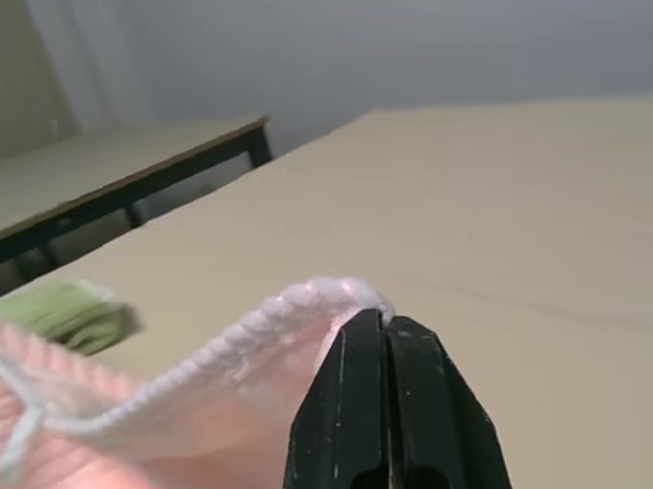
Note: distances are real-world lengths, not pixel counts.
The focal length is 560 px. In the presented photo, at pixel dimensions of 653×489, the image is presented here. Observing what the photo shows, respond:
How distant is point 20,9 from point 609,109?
233.0 centimetres

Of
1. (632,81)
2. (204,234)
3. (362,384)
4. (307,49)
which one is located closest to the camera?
(362,384)

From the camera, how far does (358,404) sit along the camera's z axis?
9.2 centimetres

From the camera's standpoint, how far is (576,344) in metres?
0.373

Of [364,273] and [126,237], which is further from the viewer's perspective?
[126,237]

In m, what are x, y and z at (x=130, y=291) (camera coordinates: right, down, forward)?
(-0.222, 0.054, 0.637)

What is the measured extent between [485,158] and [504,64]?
0.715 meters

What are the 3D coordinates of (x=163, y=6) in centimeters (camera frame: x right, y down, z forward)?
(-62.2, -90.7, 219.7)

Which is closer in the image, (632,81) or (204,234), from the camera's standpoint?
(204,234)

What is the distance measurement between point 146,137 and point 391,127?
0.936 metres

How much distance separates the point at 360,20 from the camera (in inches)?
62.70

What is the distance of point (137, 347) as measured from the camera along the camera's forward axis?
515mm

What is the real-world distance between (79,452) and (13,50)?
7.942ft

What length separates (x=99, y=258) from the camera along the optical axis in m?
0.772

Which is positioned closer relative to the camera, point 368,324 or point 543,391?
point 368,324

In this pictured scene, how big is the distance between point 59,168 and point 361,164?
110.1 cm

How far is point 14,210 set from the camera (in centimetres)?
124.0

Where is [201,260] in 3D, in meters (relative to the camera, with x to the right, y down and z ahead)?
(-0.148, 0.020, 0.673)

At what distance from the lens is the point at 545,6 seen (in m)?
1.250

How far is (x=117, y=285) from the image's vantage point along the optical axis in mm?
666

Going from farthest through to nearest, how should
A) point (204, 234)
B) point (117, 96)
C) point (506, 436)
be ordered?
point (117, 96) → point (204, 234) → point (506, 436)

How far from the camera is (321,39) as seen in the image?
1716mm

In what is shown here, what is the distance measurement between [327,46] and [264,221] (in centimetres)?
112.2
